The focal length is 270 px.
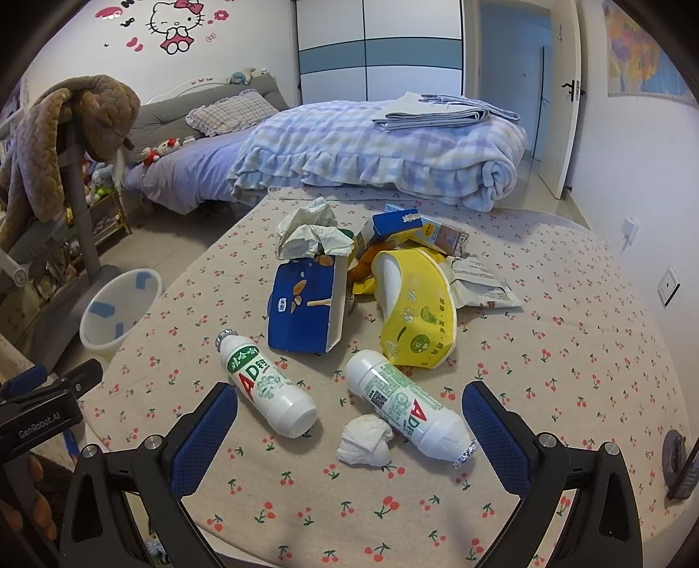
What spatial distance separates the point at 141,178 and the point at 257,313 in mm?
1487

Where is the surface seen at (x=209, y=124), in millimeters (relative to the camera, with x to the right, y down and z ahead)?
(-941, -1207, 1290)

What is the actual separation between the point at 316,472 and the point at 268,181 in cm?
61.3

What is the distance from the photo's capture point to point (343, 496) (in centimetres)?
15.7

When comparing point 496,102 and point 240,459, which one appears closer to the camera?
point 240,459

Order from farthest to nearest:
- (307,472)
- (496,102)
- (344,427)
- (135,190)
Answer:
1. (496,102)
2. (135,190)
3. (344,427)
4. (307,472)

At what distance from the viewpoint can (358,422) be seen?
0.604ft

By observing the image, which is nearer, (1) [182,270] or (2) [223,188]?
(2) [223,188]

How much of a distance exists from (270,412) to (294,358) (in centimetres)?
7.7

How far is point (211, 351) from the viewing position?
0.834 ft

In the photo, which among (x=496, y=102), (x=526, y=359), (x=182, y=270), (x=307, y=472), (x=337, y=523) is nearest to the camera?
(x=337, y=523)

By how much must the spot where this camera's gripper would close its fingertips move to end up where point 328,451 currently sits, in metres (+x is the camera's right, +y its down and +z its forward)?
(-0.019, 0.072, 0.055)

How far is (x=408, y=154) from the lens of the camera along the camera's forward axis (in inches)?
16.25

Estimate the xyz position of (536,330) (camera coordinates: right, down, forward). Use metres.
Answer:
(0.213, 0.026, 0.257)

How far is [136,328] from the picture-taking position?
275 mm

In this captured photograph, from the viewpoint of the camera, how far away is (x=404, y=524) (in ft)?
0.456

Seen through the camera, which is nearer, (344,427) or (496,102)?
(344,427)

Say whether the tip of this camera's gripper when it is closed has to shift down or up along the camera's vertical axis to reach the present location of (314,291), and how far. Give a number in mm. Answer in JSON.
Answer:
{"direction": "up", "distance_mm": 52}

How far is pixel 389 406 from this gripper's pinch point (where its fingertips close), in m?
0.065

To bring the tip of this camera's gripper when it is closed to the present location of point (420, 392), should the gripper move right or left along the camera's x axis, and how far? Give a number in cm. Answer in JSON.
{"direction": "right", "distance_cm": 4.8}

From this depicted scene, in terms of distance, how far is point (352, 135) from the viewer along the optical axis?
17.90 inches

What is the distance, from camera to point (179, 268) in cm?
92.6

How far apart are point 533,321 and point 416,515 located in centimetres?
24.5

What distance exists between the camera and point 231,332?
23.5 centimetres

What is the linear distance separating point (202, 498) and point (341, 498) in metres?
0.111

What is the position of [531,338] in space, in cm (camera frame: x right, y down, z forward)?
(19.9, 3.4, 24.9)

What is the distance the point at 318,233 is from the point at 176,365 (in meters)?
0.203
